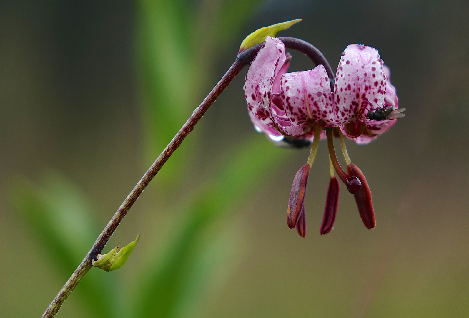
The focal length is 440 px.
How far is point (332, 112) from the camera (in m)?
0.103
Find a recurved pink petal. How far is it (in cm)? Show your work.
Pixel: (263, 72)
Edges: (250, 108), (277, 38)
Apparent span = sqrt((277 - 250)^2 + (108 - 38)^2) = 75 px
Physical span: about 1.7 cm
Distance = focal length * physical span / apparent span = 440 * 1.7 / 75 = 10.0 cm
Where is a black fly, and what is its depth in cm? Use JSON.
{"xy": [385, 113], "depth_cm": 9.9}
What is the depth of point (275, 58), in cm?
9.9
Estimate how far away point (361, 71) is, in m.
0.097
